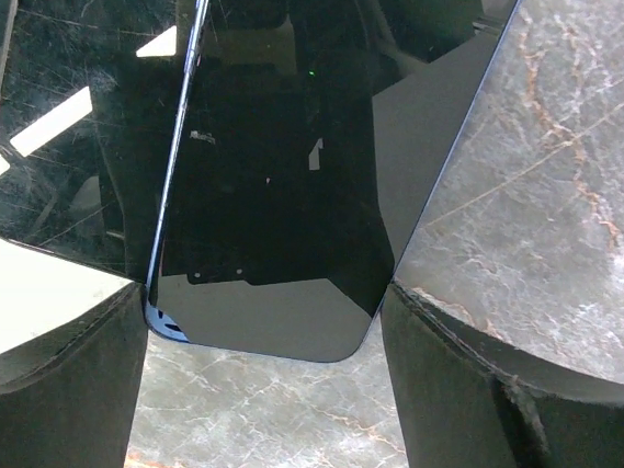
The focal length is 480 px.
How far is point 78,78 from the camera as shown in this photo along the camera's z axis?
12.1cm

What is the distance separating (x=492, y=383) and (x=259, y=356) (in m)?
0.103

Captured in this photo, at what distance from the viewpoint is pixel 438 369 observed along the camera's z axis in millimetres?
94

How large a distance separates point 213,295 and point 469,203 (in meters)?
0.084

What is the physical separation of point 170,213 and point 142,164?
0.054 ft

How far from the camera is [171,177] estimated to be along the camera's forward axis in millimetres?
135

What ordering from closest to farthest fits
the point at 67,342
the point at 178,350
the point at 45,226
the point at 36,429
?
1. the point at 36,429
2. the point at 67,342
3. the point at 45,226
4. the point at 178,350

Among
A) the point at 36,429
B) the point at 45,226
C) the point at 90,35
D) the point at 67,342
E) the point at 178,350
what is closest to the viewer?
the point at 36,429

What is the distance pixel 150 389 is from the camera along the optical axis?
0.168 meters

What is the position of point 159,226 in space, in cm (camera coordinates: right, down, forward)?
(-4.7, -0.2, 14.1)

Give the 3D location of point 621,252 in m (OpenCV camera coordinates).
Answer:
(0.096, 0.006, 0.155)

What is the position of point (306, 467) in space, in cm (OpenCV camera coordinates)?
(-0.2, 9.2, 18.6)

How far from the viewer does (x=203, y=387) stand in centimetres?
16.9

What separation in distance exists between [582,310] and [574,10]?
9.3 centimetres

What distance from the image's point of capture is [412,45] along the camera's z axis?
12.6 centimetres

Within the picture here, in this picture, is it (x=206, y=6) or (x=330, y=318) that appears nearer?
(x=206, y=6)

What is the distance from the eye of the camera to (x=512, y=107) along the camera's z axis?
13.5cm

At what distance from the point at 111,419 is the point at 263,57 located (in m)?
0.095

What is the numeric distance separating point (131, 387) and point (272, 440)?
3.27 inches

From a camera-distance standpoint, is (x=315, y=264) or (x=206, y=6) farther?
(x=315, y=264)

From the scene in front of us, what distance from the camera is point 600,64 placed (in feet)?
0.434

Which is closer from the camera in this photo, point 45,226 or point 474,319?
point 45,226

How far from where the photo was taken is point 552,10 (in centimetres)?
12.6
